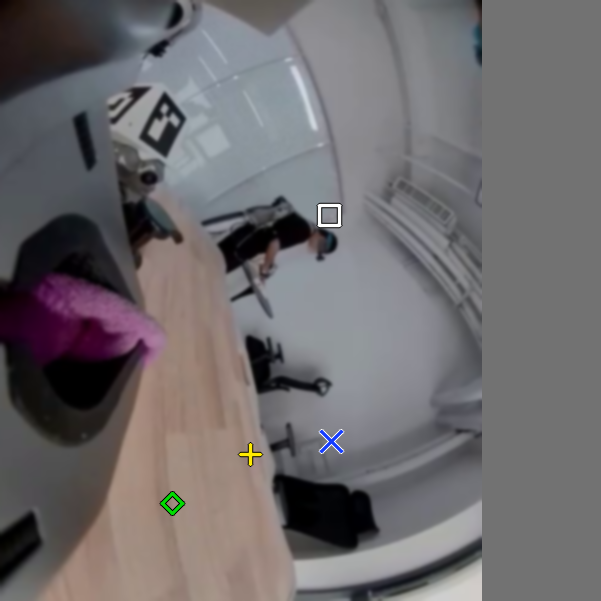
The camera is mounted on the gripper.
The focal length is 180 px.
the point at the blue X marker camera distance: 1.37 m.
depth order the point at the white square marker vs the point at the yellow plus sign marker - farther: The point at the white square marker.
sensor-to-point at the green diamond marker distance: 0.12 m.
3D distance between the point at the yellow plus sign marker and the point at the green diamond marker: 0.24 m.
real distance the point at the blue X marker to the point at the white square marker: 2.96 m.
